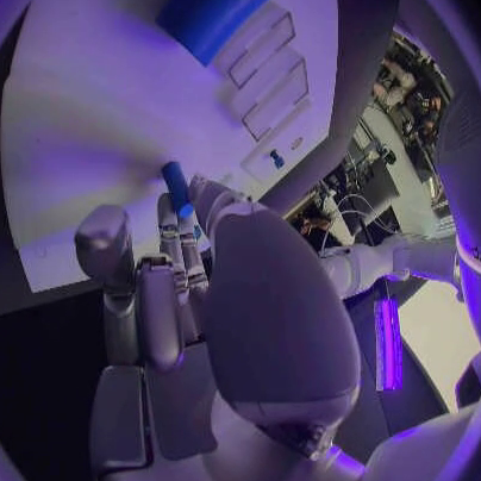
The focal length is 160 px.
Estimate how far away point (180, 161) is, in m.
0.136
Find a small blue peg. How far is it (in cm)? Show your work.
Position in the image: (175, 183)
Edge pixels: (168, 162), (186, 217)
Apparent span = √((186 − 168)² + (217 − 162)²) = 58 px
Actual span ≈ 4.2 cm
Distance = focal length × actual span ÷ apparent span = 160 × 4.2 ÷ 58 = 11.6 cm
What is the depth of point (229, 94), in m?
0.106
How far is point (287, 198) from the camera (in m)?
0.502
